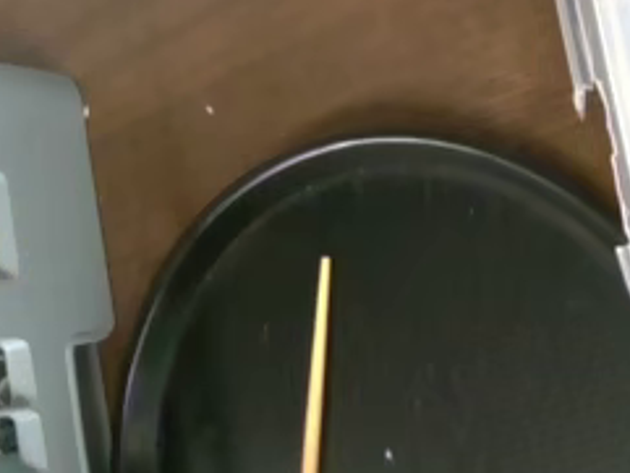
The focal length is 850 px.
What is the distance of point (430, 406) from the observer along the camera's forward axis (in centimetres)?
39.5

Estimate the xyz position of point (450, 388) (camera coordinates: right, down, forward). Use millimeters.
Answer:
(64, 71, 388)

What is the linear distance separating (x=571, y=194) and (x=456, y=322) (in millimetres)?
82

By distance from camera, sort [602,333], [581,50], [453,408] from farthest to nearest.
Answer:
1. [453,408]
2. [602,333]
3. [581,50]

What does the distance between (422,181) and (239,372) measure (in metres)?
0.15

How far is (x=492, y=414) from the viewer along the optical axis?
0.37 metres

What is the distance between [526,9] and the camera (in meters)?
0.38

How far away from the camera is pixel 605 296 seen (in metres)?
0.34

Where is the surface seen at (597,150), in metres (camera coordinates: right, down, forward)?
(0.121, -0.037, 0.353)

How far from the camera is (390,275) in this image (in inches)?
16.16

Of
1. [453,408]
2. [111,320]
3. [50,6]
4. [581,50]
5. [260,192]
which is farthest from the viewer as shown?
[50,6]

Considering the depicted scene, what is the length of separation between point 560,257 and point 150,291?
0.24 meters

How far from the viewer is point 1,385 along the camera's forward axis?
48.7cm

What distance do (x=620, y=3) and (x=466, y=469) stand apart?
214 mm

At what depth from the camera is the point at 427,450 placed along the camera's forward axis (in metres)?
0.40

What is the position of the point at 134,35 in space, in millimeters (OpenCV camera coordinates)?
(-105, -119, 535)

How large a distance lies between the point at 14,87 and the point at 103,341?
0.515ft

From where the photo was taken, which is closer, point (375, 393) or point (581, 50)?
point (581, 50)

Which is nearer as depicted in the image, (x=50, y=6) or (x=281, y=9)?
(x=281, y=9)

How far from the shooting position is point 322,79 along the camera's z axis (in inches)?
17.59

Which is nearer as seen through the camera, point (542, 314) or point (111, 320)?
point (542, 314)

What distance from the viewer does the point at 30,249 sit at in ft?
1.67
